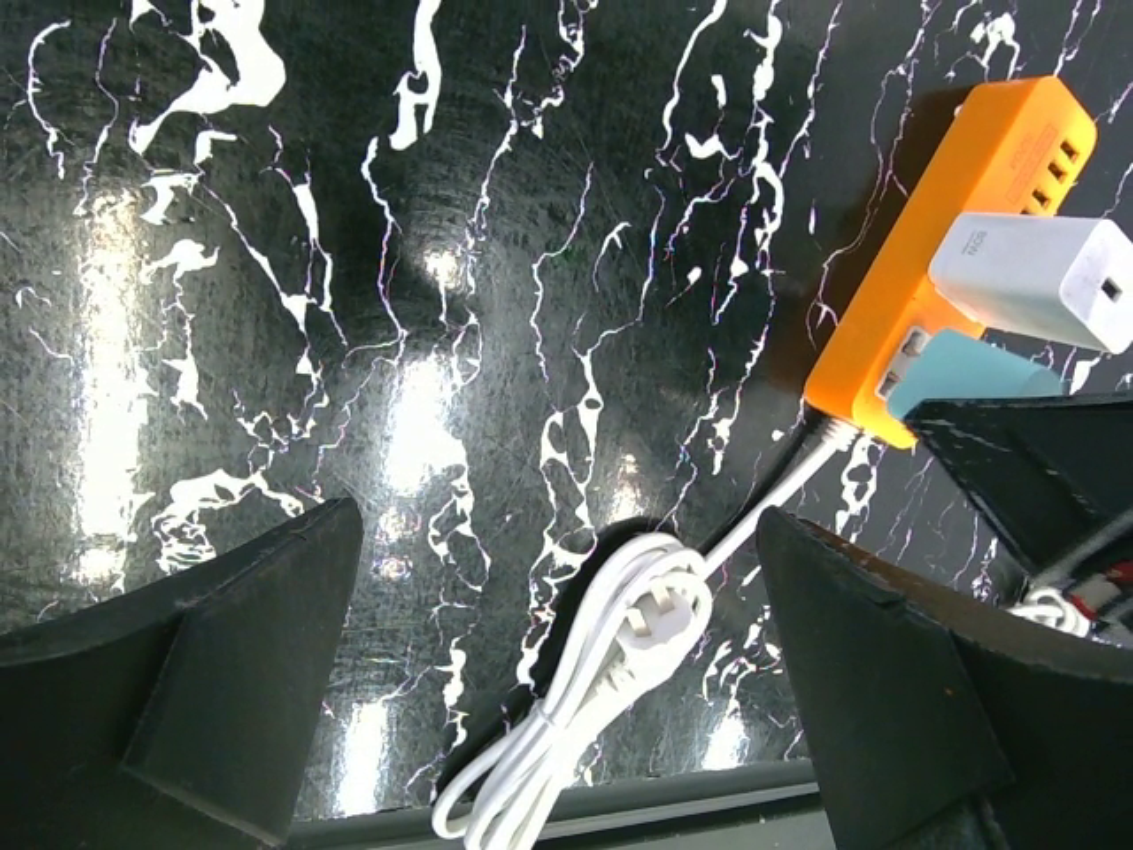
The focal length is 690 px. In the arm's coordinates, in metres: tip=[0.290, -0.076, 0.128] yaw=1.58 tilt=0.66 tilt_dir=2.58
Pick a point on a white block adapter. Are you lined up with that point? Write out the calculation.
White block adapter: pixel (1036, 275)
Going straight down, the gripper lands at: (439, 388)
Error right in the image ≈ 0.195 m
Error up in the image ≈ 0.043 m
Image right, in the arm's axes = (cos(yaw), sin(yaw)) = (cos(1.58), sin(1.58)) = (-0.009, 1.000)
Image up, in the arm's axes = (-sin(yaw), cos(yaw)) = (-1.000, -0.009)
Move = error right · image right + error up · image up = 0.195 · (-0.009, 1.000) + 0.043 · (-1.000, -0.009) = (-0.045, 0.195) m
Target = tip + move = (0.290, -0.076) + (-0.045, 0.195) = (0.245, 0.119) m
Length of the move = √((-0.045)² + 0.195²) = 0.200 m
Lined up (within 0.02 m)? 0.200 ≥ 0.02, so no
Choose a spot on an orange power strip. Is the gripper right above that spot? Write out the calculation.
Orange power strip: pixel (1017, 146)
Going straight down, the gripper lands at: (439, 388)
Error right in the image ≈ 0.229 m
Error up in the image ≈ 0.090 m
Image right, in the arm's axes = (cos(yaw), sin(yaw)) = (cos(1.58), sin(1.58)) = (-0.009, 1.000)
Image up, in the arm's axes = (-sin(yaw), cos(yaw)) = (-1.000, -0.009)
Move = error right · image right + error up · image up = 0.229 · (-0.009, 1.000) + 0.090 · (-1.000, -0.009) = (-0.092, 0.228) m
Target = tip + move = (0.290, -0.076) + (-0.092, 0.228) = (0.198, 0.152) m
Length of the move = √((-0.092)² + 0.228²) = 0.246 m
Lined up (within 0.02 m)? 0.246 ≥ 0.02, so no
